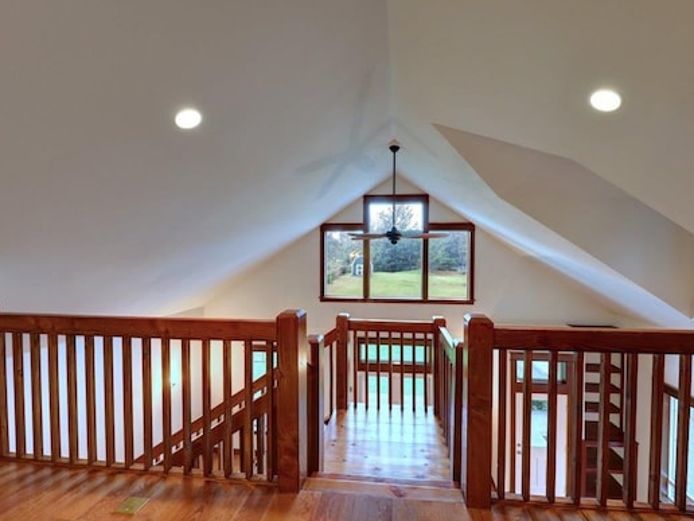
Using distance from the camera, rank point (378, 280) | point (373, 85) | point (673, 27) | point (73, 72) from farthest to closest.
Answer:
point (378, 280) → point (373, 85) → point (73, 72) → point (673, 27)

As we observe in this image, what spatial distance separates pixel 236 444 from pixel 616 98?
19.8 feet

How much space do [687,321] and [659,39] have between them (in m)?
3.84

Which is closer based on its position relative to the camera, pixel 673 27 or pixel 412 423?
pixel 673 27

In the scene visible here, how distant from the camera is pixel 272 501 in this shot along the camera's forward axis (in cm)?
188

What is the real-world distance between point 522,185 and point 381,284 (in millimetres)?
3628

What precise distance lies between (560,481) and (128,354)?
23.8 ft

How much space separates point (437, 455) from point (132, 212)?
291 centimetres

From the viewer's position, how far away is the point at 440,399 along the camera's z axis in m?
3.78

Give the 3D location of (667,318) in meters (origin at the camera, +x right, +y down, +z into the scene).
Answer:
(3.74, 0.67, 4.39)

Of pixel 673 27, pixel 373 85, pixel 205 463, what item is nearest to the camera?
pixel 673 27

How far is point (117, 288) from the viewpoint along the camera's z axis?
400 centimetres

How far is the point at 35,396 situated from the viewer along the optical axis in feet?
7.57

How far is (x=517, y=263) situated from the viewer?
6.30 m

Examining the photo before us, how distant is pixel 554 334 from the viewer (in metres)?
1.75

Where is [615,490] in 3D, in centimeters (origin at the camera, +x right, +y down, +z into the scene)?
(386, 330, 547)

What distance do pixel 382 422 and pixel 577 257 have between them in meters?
2.64

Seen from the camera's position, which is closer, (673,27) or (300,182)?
(673,27)

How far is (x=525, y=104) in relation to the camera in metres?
2.28

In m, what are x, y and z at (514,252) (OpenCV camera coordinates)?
(2.73, -0.13, 6.30)

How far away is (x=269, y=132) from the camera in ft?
9.44

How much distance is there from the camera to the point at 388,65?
8.91 feet

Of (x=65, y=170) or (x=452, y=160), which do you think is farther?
(x=452, y=160)
